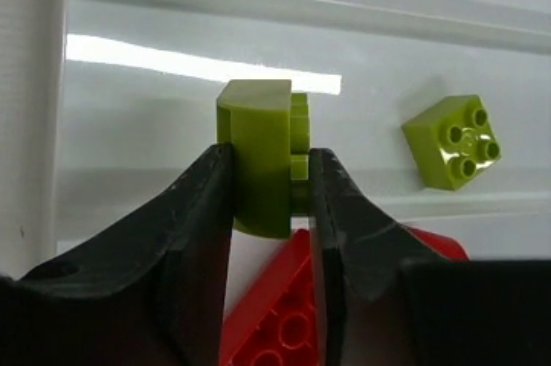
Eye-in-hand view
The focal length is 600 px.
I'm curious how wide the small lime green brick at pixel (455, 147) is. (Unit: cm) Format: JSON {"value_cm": 3.6}
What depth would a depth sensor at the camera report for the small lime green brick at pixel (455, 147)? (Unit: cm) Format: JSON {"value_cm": 25.4}
